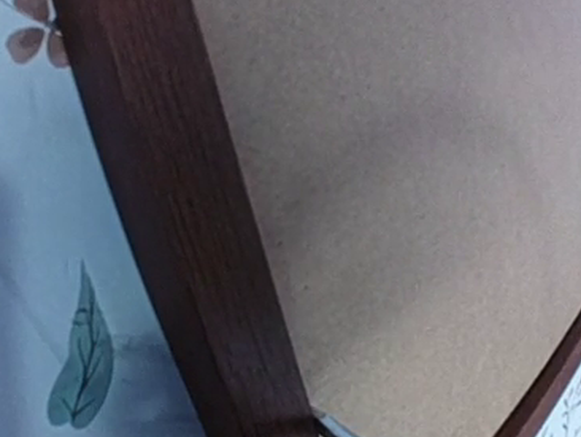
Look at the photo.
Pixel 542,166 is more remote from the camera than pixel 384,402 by 5.3 centimeters.
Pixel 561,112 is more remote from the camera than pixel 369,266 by 7.2 centimeters.
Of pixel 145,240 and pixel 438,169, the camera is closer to pixel 145,240.
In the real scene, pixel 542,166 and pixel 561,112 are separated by 2.9 centimeters, point to point.
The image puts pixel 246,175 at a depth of 9.3 centimeters.
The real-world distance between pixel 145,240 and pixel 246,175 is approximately 2.2 centimeters.
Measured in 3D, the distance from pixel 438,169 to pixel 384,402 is 5.9 centimeters.
